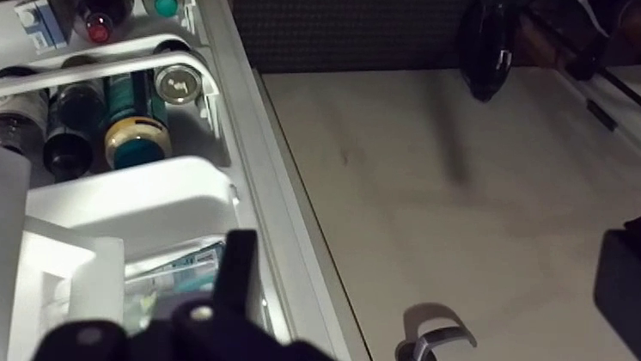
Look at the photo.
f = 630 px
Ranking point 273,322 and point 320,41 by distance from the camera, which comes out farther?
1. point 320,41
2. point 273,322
1.
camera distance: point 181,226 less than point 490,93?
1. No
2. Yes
2.
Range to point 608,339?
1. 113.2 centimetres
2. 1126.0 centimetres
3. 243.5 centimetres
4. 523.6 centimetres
1.
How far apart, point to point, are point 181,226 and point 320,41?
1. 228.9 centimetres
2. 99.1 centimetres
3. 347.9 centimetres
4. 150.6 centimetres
2.
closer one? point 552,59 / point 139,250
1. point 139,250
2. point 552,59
1.
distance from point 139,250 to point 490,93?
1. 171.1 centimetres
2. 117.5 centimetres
2.
